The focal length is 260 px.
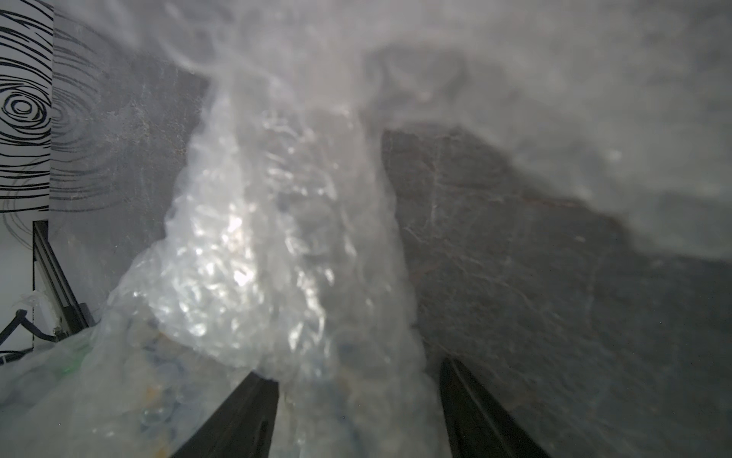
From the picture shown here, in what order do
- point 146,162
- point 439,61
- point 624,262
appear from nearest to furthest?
point 624,262 < point 439,61 < point 146,162

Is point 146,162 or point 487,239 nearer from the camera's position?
point 487,239

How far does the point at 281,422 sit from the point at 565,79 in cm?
14.2

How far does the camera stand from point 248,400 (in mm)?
74

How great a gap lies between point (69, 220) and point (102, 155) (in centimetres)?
16.8

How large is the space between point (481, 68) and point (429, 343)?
93 millimetres

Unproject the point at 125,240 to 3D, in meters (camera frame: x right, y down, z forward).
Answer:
(-0.232, 0.011, 0.253)

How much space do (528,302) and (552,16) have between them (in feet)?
0.263

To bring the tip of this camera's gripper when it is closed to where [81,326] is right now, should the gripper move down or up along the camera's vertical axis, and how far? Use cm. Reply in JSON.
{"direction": "down", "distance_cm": 7.2}

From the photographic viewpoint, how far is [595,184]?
72 mm

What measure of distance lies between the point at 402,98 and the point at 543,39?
45 mm

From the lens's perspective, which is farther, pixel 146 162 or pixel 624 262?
pixel 146 162

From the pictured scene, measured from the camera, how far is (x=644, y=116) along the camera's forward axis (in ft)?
0.219

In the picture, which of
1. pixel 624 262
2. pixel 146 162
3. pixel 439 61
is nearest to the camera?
pixel 624 262

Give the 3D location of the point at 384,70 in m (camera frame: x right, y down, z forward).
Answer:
(0.010, -0.059, 0.102)

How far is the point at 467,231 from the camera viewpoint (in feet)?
0.297

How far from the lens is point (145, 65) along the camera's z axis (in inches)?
8.22

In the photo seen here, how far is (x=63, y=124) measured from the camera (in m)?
0.343

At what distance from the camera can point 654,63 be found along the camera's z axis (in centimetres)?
6.5

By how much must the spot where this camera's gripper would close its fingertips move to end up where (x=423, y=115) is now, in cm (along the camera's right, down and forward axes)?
(2.3, -9.0, 0.1)

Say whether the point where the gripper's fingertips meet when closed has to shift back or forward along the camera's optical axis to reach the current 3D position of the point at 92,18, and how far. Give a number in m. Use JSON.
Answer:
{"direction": "forward", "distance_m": 0.168}

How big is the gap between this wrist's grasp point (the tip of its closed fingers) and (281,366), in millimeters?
30

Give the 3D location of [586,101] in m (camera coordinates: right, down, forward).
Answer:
(0.064, -0.033, 0.072)

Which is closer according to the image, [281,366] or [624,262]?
[624,262]

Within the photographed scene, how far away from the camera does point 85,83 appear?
288mm

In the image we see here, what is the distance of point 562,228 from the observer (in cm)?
7.7

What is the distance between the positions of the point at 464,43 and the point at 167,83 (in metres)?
0.212
